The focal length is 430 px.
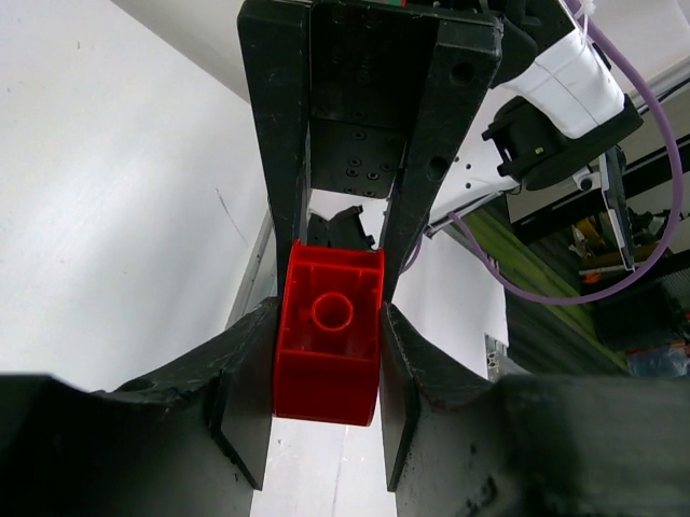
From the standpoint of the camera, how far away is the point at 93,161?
1.710 ft

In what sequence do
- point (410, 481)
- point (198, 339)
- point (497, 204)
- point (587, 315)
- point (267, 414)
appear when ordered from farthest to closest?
1. point (587, 315)
2. point (497, 204)
3. point (198, 339)
4. point (267, 414)
5. point (410, 481)

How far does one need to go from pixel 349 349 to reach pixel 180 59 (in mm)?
711

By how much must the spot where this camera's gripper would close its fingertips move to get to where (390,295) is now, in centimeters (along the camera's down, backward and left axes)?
(-0.3, -2.7, -2.5)

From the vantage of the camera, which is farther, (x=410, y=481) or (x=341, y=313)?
(x=341, y=313)

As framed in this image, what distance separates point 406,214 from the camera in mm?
165

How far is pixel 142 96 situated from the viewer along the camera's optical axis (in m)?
0.61

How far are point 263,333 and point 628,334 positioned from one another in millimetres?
4459

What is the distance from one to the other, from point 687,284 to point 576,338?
123.4 centimetres

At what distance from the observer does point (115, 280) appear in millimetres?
481

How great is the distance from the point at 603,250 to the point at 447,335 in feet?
13.80

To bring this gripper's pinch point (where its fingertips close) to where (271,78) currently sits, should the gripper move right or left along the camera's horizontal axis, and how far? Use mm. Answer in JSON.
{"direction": "left", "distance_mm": 18}

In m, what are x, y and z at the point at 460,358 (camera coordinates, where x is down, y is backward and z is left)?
(0.195, -0.860, -0.236)

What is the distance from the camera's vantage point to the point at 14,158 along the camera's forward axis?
0.46m

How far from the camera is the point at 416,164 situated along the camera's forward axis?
0.513 feet

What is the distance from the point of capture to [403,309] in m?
0.80

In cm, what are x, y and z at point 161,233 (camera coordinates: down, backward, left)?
(-3.8, -54.2, 23.6)

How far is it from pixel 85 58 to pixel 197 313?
386 millimetres

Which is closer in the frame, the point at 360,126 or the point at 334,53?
the point at 334,53

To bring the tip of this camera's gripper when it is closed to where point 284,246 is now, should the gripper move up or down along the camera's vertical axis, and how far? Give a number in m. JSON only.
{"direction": "up", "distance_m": 0.023}

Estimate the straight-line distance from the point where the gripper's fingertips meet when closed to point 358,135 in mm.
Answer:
77

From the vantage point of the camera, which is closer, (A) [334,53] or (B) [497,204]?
(A) [334,53]

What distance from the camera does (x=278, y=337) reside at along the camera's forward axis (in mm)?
137

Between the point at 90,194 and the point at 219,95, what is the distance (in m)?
0.31

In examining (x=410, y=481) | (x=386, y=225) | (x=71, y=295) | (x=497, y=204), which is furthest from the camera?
(x=497, y=204)

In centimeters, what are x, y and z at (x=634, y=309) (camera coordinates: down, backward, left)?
(42.5, -376.4, -260.0)

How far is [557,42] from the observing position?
0.890ft
